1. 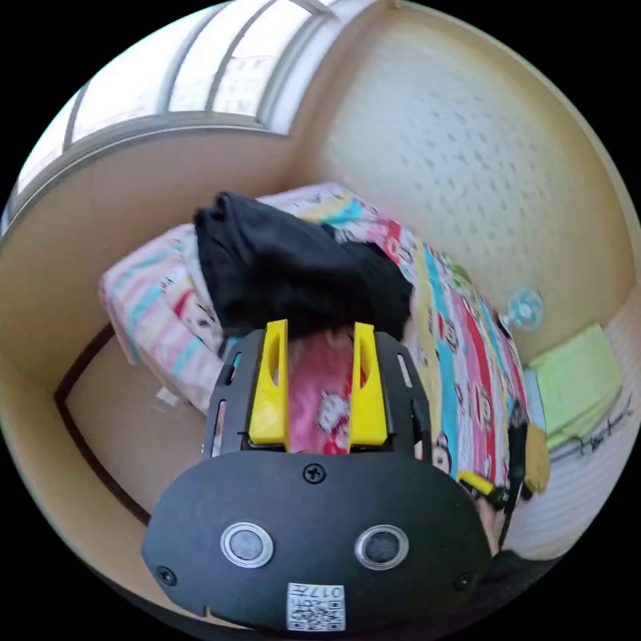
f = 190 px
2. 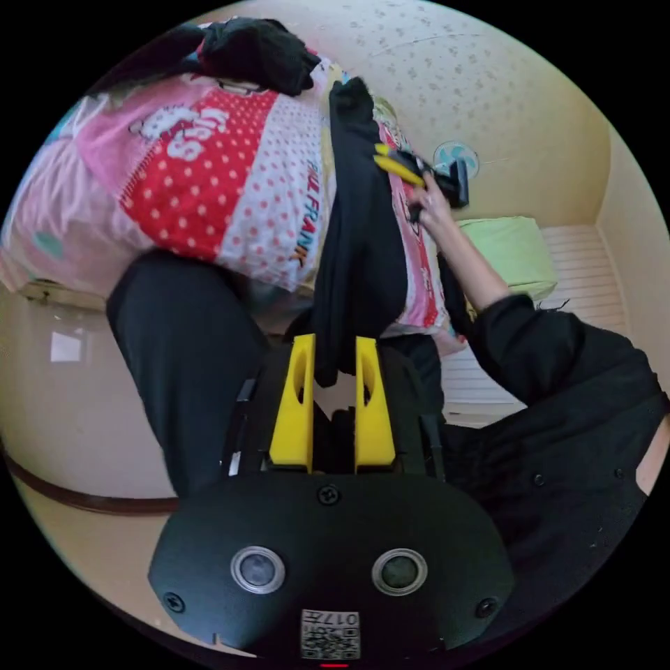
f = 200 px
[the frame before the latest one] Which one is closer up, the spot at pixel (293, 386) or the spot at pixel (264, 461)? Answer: The spot at pixel (264, 461).
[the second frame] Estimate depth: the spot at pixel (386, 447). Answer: 6.5 cm.
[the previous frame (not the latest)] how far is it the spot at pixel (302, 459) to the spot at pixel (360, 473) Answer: 1.8 cm.
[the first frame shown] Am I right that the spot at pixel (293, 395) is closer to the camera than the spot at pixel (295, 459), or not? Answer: No.
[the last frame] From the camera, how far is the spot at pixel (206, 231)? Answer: 13.1 cm.
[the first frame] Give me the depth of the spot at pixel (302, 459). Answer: 4.9 cm.
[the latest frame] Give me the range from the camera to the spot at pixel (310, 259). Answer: 21.7 cm.
